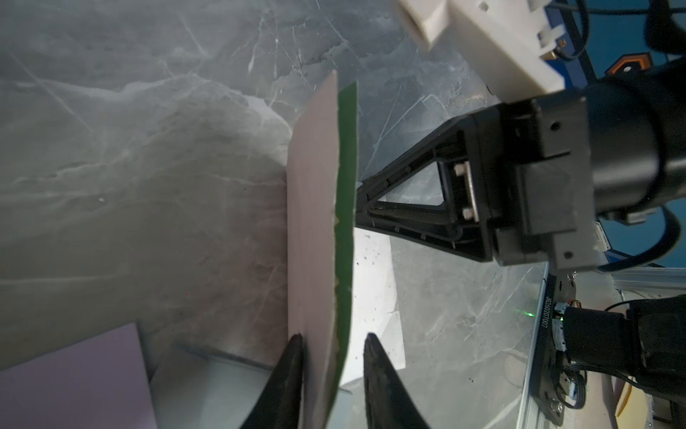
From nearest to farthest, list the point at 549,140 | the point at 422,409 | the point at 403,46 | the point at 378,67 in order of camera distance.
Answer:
the point at 549,140 → the point at 422,409 → the point at 378,67 → the point at 403,46

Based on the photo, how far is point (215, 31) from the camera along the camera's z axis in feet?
0.459

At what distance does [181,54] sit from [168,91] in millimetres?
22

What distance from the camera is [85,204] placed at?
99 mm

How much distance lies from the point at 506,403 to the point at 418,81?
0.317m

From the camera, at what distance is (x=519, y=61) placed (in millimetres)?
101

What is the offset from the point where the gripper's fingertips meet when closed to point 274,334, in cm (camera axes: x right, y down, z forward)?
(-3.3, 1.3, 3.6)

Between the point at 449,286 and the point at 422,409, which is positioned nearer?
the point at 422,409

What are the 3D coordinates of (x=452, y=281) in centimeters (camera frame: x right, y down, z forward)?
(10.9, 6.2, 22.4)

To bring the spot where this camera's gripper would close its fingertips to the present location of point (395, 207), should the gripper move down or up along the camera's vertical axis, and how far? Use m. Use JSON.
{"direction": "up", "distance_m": 0.052}

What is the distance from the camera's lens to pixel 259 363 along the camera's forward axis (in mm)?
125

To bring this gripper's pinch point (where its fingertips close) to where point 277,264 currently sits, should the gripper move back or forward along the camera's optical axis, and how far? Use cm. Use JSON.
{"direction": "forward", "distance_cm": 4.3}

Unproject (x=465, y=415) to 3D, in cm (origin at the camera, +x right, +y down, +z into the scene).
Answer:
(11.2, 16.5, 20.6)

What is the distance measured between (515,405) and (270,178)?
1.070ft

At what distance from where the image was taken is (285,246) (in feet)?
0.466

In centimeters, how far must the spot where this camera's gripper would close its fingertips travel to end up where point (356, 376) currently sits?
7.8

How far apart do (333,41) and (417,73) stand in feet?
0.338

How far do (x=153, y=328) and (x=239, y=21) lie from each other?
0.165 metres

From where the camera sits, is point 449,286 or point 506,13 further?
point 449,286

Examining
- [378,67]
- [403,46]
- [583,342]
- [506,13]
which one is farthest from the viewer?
[583,342]

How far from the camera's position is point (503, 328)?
260mm

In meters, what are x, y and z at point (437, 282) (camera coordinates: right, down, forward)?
(0.091, 0.060, 0.213)

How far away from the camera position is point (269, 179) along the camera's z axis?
0.143 metres

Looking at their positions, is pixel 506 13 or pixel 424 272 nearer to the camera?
pixel 506 13

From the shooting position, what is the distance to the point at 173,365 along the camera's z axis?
10.5cm

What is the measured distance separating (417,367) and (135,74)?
0.246 m

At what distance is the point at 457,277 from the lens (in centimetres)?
22.9
